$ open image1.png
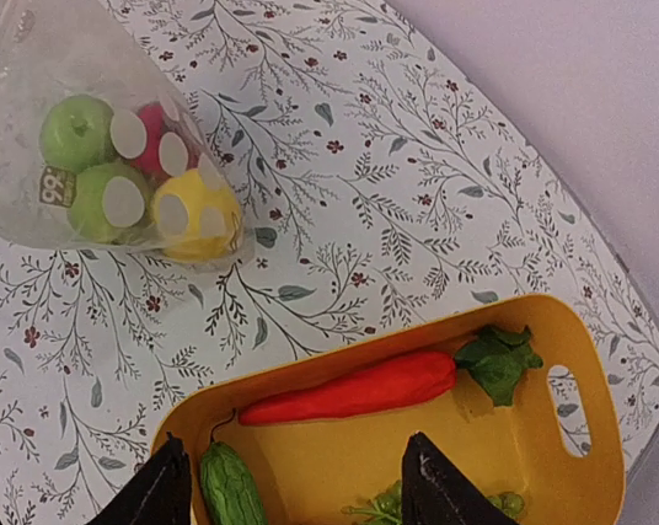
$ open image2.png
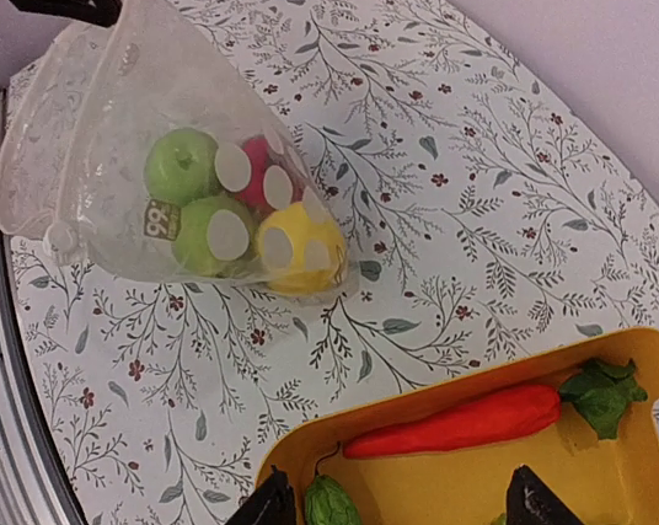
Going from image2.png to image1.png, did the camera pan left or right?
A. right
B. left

A.

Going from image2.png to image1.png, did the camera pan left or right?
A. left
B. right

B.

